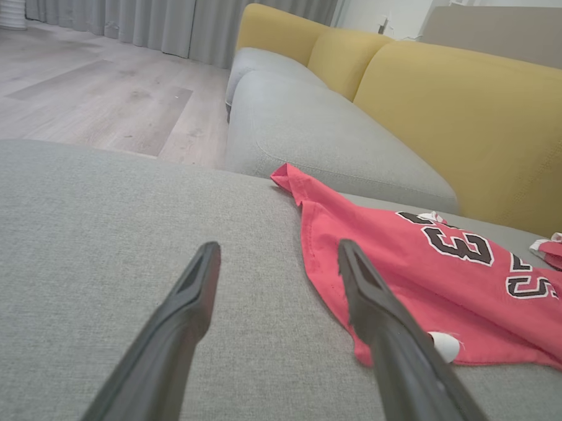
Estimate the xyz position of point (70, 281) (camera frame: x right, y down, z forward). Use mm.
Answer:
(-147, 50, 204)

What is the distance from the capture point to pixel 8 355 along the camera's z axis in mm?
155

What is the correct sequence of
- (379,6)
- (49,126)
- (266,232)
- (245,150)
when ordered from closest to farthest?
(266,232)
(245,150)
(49,126)
(379,6)

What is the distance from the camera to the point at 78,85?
5.611 ft

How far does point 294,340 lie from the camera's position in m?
0.211

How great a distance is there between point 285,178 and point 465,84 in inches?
32.36

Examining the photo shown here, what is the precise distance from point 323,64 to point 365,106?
0.941 m

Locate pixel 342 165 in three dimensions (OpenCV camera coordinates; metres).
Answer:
(0.140, -0.102, 0.693)

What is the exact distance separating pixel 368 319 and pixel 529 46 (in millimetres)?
1479

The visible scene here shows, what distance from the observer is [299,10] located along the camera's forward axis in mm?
3420

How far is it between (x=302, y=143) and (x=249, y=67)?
1.196 m

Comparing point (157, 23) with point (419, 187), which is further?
point (157, 23)

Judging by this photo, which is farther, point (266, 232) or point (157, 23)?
point (157, 23)

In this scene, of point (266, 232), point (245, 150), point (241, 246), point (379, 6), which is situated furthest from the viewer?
point (379, 6)

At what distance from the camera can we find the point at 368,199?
1.707ft

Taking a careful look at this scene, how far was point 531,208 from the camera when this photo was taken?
71.0cm

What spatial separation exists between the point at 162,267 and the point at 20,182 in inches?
7.25

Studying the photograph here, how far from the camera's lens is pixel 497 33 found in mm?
1238

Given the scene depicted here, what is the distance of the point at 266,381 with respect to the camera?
183mm

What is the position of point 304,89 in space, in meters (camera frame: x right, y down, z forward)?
(0.099, -0.510, 1.295)

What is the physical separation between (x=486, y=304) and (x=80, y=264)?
0.341 metres

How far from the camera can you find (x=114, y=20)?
10.564 feet

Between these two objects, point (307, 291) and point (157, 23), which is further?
point (157, 23)
